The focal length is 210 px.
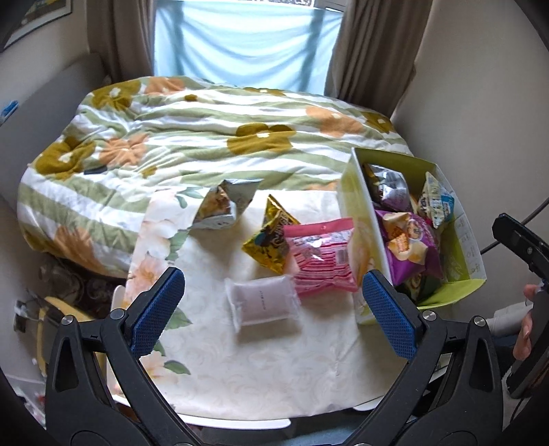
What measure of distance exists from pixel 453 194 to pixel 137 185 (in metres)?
0.966

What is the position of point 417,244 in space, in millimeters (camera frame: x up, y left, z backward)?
(-46, -190, -233)

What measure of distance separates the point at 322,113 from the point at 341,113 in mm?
117

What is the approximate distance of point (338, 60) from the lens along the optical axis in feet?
3.412

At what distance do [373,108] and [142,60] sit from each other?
1.638 metres

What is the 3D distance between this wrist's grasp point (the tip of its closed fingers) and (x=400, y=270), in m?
0.192

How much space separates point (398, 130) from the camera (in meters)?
1.257

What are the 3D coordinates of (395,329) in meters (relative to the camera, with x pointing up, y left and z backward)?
(-0.050, -0.051, -0.068)

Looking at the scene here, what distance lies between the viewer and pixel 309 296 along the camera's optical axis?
328 millimetres

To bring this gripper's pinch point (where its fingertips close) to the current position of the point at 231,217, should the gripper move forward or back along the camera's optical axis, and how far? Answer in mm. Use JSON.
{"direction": "forward", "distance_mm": 187}

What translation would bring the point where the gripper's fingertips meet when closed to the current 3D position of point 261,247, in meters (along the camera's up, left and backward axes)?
(-0.024, 0.021, -0.200)

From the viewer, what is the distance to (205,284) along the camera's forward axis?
32.5 cm

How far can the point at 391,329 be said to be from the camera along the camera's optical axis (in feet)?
0.233

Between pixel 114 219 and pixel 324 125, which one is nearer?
pixel 114 219

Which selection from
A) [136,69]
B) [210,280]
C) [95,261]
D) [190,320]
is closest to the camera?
[190,320]

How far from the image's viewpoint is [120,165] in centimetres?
70.2

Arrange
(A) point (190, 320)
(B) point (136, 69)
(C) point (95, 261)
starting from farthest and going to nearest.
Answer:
(B) point (136, 69), (C) point (95, 261), (A) point (190, 320)

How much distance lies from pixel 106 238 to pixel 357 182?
0.748 meters

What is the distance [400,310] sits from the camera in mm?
69

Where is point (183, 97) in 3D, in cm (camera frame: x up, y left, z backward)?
(59.7, 47.9, -93.2)

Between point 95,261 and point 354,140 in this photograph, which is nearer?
point 95,261

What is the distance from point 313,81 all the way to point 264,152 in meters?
0.935

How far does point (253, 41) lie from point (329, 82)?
58.4 cm

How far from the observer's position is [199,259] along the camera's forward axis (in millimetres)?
350

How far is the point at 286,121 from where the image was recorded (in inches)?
36.21

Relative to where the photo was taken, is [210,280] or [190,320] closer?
[190,320]

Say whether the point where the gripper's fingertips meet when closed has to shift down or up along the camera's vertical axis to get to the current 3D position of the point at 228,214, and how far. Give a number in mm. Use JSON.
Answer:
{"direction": "up", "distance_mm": 29}
